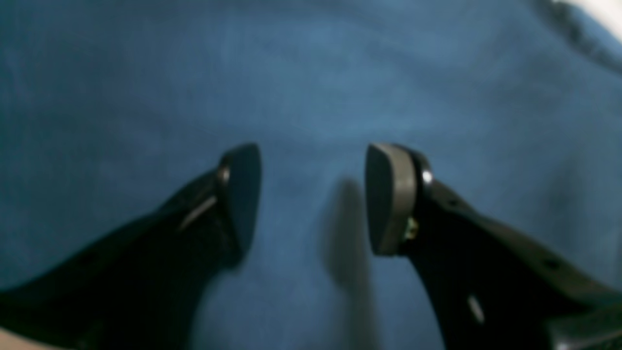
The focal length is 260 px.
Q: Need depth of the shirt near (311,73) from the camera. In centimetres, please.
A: 14 centimetres
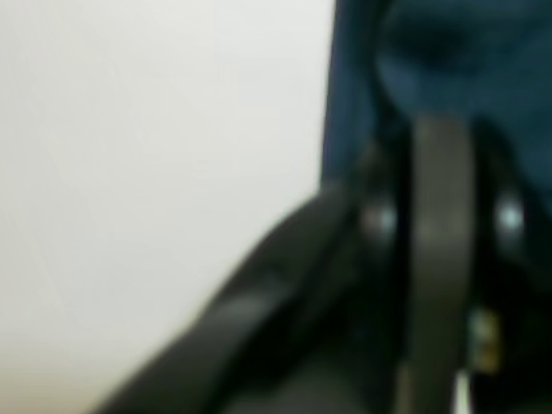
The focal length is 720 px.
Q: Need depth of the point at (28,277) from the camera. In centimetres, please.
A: 13 centimetres
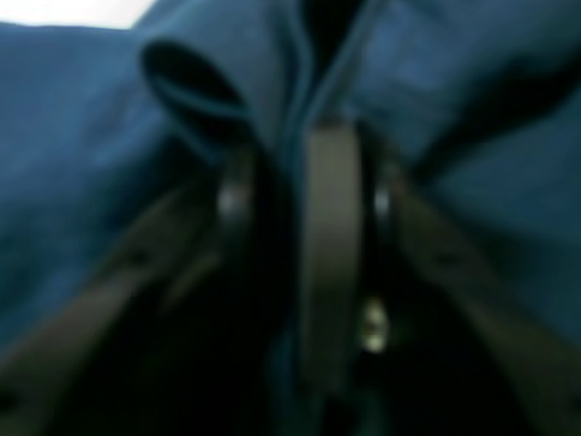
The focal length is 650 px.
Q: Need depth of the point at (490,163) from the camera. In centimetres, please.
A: 17 centimetres
